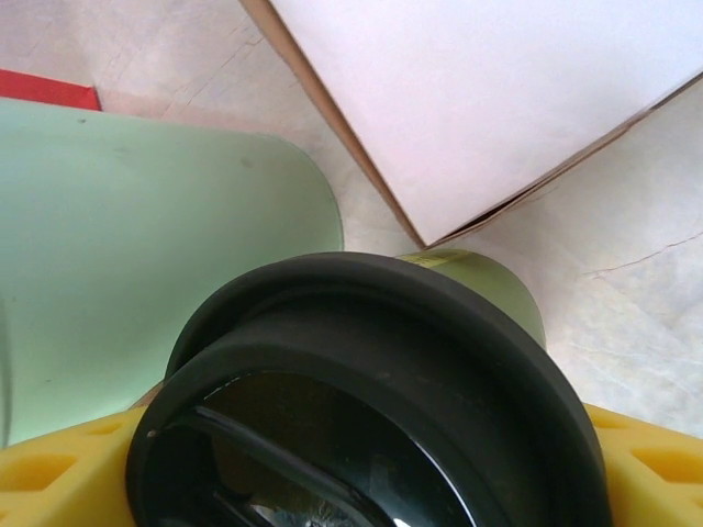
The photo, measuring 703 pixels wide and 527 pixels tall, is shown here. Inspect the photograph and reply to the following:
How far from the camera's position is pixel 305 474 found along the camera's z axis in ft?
0.222

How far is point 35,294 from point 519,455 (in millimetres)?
95

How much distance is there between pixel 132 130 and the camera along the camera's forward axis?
12.9 centimetres

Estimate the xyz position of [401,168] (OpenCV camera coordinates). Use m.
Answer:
(0.016, -0.028, 0.123)

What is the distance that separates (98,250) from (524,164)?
0.347 ft

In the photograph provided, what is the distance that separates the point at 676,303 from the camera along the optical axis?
14.1 centimetres

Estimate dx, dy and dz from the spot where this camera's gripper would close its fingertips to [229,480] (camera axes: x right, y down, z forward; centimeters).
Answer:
(-2.3, 0.5, -1.3)

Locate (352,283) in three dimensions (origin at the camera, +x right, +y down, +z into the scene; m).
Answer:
(0.001, 0.003, 0.075)

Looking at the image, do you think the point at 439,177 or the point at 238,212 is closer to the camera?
the point at 439,177

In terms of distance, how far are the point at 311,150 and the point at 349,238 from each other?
44mm

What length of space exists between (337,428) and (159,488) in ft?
0.133

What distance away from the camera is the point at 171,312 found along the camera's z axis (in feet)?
0.387

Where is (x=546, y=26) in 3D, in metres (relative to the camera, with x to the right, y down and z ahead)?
(0.050, -0.060, 0.107)

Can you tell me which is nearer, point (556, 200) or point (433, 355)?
point (433, 355)

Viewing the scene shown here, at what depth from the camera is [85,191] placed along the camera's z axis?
0.331ft

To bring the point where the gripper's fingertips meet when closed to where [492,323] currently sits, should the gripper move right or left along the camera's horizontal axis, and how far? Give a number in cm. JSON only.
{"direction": "right", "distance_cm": 2.2}

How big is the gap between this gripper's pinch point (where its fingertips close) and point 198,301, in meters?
0.061

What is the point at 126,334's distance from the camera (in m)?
0.107

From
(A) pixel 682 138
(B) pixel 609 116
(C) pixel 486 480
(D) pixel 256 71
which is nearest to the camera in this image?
(C) pixel 486 480

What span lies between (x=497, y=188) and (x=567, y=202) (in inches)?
2.17

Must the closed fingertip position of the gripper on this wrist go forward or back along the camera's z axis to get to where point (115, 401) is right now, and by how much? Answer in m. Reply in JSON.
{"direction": "forward", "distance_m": 0.021}

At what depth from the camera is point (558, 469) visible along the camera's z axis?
0.219ft

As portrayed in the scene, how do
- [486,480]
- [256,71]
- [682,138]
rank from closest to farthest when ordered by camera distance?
[486,480] → [682,138] → [256,71]

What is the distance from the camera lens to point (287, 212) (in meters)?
0.164

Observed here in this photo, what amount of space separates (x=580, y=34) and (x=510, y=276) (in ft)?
0.276

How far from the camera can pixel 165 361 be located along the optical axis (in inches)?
4.79

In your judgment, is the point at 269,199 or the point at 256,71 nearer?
the point at 269,199
